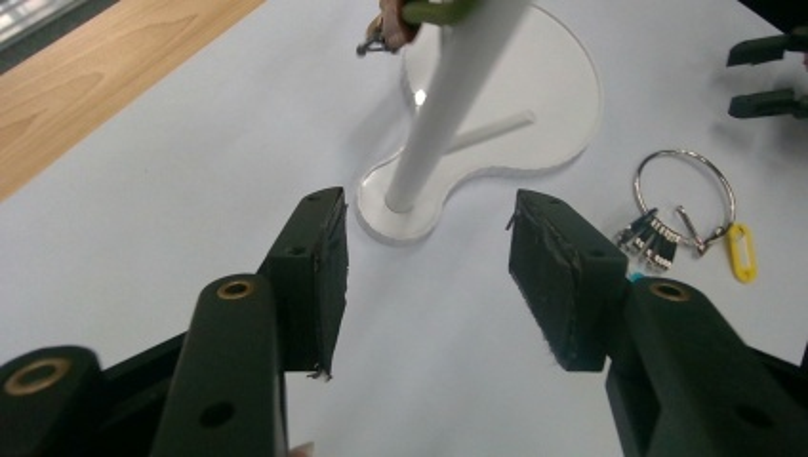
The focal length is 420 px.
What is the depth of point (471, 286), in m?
0.287
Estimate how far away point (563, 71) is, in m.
0.346
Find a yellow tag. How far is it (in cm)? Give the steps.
Pixel: (738, 233)
Edge pixels: (736, 223), (747, 283)
Size in the image = √((747 − 736)² + (283 − 223)²) = 61 px
Real size ≈ 4.9 cm
Distance = focal length × real size / size in the image = 420 × 4.9 / 61 = 33.7 cm
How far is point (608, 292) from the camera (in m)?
0.077
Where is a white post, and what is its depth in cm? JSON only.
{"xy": [481, 33], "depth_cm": 13.5}
